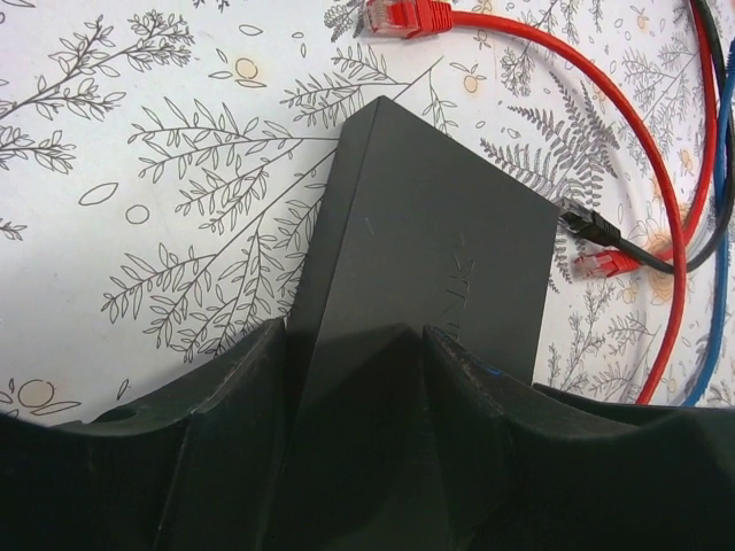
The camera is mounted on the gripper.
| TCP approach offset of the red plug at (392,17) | 11.1 centimetres |
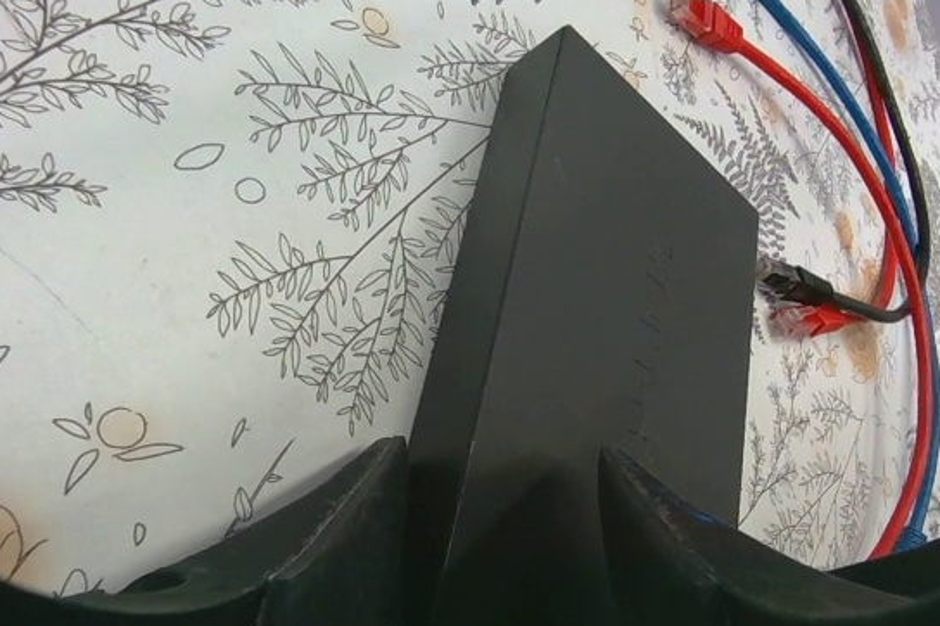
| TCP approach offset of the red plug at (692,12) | 20.0 centimetres |
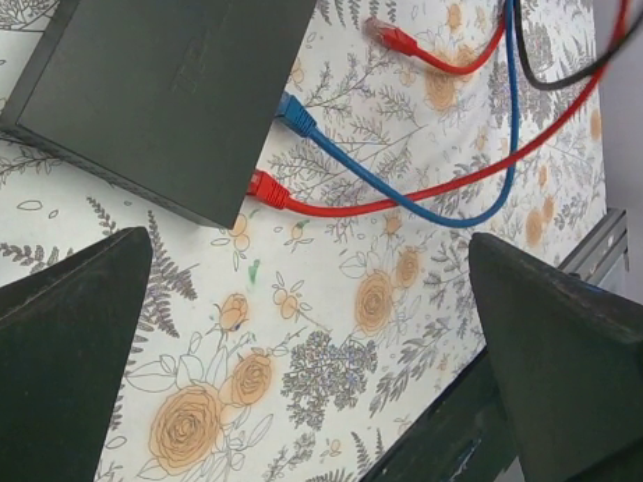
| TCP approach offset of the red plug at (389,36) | 21.3 centimetres |
